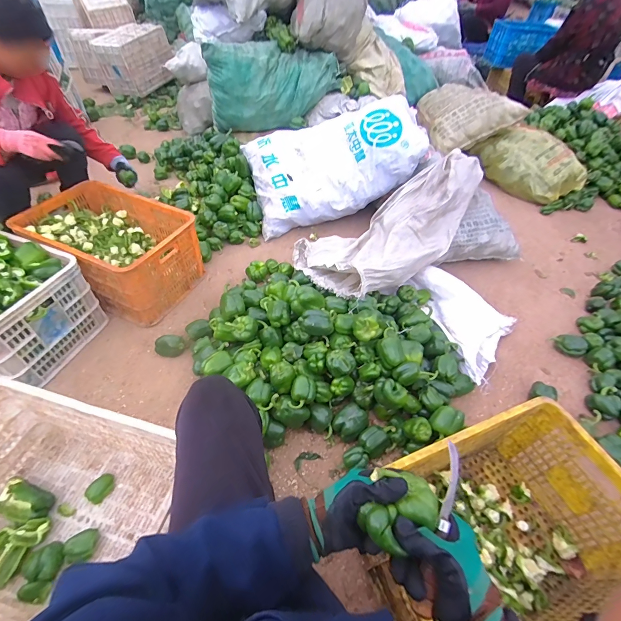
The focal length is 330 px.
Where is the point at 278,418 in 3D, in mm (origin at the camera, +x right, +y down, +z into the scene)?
(-86, 288, 888)

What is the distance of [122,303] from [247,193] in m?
0.717

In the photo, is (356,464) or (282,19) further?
(282,19)

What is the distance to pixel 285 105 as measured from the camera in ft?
5.891

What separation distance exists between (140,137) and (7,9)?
117.0 cm

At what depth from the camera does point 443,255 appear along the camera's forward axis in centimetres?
131.0

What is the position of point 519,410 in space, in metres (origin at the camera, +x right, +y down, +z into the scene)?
(0.462, 0.222, 0.736)

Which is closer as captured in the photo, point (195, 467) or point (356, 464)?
point (195, 467)

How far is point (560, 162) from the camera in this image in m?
1.859

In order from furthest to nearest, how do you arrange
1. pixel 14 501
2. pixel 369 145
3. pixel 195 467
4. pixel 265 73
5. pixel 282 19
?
pixel 282 19 > pixel 265 73 > pixel 369 145 > pixel 14 501 > pixel 195 467

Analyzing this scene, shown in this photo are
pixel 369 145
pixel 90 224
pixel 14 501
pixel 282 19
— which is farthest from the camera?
pixel 282 19

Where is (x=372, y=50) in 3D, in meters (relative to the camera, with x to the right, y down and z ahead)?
(0.382, -1.596, 2.043)

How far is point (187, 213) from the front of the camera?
45.60 inches

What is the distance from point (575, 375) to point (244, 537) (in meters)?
1.239

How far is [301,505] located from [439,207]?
1173 millimetres

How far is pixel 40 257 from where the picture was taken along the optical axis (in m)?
0.958

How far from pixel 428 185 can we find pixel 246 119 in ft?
3.327

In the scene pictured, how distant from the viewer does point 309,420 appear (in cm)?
93.6

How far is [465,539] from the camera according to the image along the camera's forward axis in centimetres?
37.0

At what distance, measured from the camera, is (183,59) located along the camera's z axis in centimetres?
188.5

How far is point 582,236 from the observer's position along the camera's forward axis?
5.521 ft

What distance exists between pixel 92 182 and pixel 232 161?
1.868ft

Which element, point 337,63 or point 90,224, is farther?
point 337,63
